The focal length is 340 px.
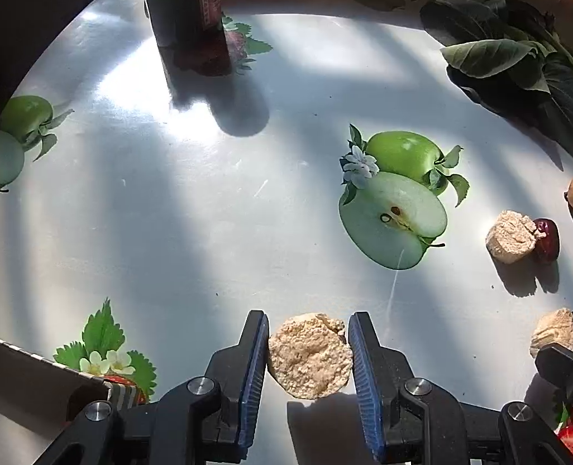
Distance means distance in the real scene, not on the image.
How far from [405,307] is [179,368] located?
111 millimetres

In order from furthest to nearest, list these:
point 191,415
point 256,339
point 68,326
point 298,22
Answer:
point 298,22 → point 68,326 → point 256,339 → point 191,415

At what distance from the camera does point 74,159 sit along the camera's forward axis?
7.35 inches

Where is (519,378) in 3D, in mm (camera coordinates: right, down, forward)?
(123, 77, 140)

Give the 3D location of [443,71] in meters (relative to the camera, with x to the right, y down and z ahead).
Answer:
(0.124, -0.131, 0.235)

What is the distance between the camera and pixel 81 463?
0.051m

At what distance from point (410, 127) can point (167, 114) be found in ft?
0.512

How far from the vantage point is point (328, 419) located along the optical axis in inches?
5.33

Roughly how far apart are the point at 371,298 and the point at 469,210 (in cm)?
8.3

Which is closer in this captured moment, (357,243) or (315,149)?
(357,243)

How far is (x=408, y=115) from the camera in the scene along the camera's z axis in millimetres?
209

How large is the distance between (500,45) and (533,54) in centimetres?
2.9

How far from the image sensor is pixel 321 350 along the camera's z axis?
0.351 ft

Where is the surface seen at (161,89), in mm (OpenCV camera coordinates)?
(-87, -99, 213)

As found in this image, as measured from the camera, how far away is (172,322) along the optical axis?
0.497 ft

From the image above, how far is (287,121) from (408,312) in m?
0.130

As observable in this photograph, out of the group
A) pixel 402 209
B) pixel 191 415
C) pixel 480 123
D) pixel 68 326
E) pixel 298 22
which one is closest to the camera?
pixel 191 415

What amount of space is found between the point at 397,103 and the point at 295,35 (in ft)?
0.335

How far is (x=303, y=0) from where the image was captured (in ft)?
0.891

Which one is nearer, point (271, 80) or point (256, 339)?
point (256, 339)

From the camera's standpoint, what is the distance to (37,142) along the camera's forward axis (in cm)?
18.8

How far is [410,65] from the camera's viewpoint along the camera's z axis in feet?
0.767
